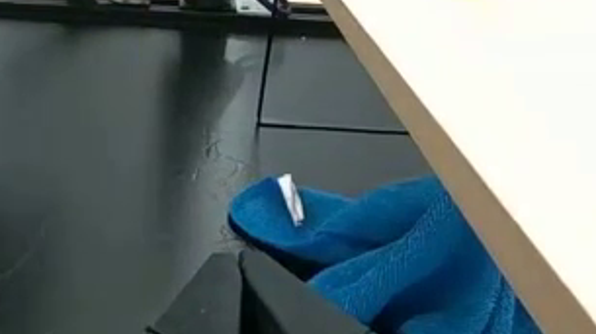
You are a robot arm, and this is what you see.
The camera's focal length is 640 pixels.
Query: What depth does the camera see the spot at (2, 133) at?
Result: 17.5 in
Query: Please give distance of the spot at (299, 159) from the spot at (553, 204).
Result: 12.9 in
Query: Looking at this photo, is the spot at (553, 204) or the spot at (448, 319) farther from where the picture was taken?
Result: the spot at (448, 319)
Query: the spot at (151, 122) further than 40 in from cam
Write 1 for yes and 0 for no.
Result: 0
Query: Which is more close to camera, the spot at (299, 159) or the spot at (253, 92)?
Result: the spot at (299, 159)
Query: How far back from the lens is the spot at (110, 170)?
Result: 16.5 in
